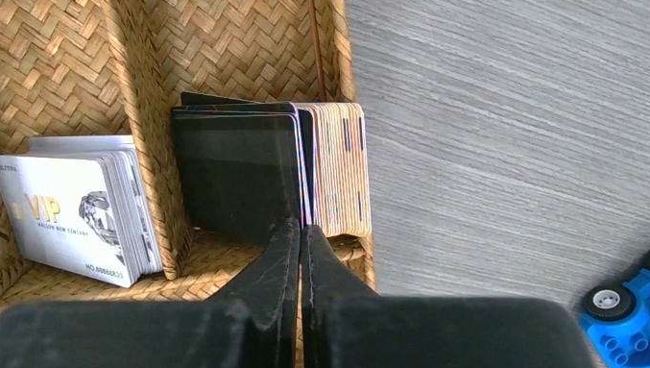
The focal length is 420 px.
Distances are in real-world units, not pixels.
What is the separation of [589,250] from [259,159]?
23.9cm

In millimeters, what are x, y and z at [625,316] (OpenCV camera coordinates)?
(189, 84, 267)

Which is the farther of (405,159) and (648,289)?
(648,289)

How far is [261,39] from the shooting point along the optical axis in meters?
0.212

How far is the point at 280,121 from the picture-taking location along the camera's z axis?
0.513 feet

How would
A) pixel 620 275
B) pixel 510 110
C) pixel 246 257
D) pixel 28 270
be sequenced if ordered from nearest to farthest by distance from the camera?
pixel 246 257 → pixel 28 270 → pixel 510 110 → pixel 620 275

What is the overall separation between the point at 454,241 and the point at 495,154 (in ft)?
0.193

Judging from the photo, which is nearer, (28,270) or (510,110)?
(28,270)

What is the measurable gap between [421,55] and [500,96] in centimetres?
5.4

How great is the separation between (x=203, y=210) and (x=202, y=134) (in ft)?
0.130

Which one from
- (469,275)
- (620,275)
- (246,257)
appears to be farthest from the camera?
(620,275)

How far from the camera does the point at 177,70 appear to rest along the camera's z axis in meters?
0.209

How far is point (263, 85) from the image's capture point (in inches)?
8.60

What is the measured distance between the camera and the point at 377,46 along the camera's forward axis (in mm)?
221

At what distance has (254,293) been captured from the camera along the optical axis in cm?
8.1

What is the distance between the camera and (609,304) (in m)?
0.278

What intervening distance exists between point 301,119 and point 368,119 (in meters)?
0.084

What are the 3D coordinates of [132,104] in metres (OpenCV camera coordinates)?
(-0.072, -0.030, 0.153)

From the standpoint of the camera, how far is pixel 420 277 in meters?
0.265

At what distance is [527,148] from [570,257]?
86 mm

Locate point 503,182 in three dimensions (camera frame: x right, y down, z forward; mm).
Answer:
(108, -1, 257)

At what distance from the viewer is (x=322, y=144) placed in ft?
0.532

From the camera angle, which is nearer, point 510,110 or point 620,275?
point 510,110
